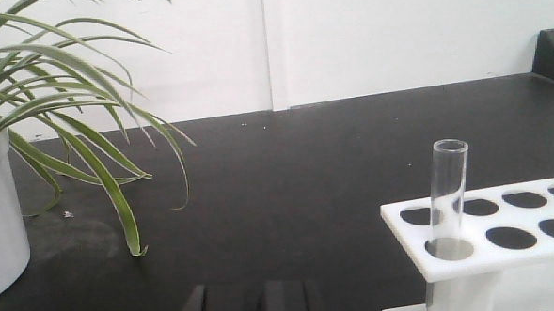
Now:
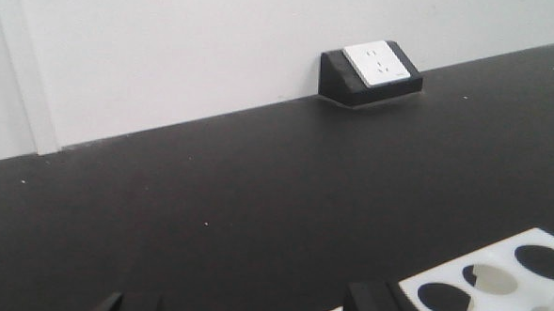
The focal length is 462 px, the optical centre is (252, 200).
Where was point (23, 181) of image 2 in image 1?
[264, 127]
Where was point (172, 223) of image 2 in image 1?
[381, 162]
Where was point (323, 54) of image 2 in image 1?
[541, 32]
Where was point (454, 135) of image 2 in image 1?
out of view
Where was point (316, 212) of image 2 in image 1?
[515, 165]
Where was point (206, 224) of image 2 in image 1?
[409, 164]
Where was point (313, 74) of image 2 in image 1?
[528, 52]
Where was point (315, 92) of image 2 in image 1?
[528, 70]
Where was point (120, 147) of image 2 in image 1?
[337, 108]
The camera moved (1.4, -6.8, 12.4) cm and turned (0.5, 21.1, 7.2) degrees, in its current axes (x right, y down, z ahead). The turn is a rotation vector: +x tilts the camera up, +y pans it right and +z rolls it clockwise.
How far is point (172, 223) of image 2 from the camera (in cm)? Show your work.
Same point in image 1: (381, 162)
Lens distortion: small
Without the rotation = (381, 162) rotated by (-0.5, -21.1, -7.2) degrees = (203, 162)
Shift in y = 162 - 223 = -61 px
Pixels from centre = 162 - 200 = -38 px
Depth = (focal length * move down - pixels from centre * move ahead) / shift = (462 * (-6.8) - (-38) * 12.4) / (-61) = (-3141.6 - (-471.2)) / (-61) = -2670.4 / (-61) = 43.8 cm
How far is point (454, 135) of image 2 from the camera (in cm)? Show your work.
Same point in image 1: out of view, so can't triangulate
Depth ~ 60.2 cm
